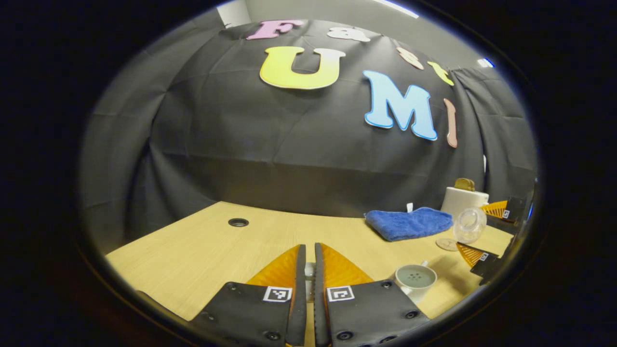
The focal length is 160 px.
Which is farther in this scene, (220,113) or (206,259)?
(220,113)

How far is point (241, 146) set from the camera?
479 millimetres

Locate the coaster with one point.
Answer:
(447, 244)

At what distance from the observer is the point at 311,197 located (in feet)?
1.691

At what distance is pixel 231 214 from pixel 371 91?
2.339 feet

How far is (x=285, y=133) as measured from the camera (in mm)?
487

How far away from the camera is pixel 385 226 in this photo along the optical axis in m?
0.372

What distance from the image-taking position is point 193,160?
45.7cm

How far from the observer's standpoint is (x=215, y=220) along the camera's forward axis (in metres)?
0.343

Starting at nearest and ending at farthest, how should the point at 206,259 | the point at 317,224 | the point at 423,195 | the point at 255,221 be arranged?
the point at 206,259 < the point at 255,221 < the point at 317,224 < the point at 423,195

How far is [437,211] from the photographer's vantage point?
1.564ft

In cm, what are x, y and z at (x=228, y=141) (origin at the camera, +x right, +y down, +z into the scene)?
(-28.0, -14.3, 47.2)

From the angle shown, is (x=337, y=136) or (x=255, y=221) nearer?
(x=255, y=221)

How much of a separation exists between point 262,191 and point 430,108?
847 millimetres

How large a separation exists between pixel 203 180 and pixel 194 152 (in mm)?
127

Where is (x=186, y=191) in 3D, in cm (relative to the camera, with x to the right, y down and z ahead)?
(-46.7, 6.0, 44.7)

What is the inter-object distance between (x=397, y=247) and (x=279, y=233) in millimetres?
304

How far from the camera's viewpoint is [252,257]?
22.9cm
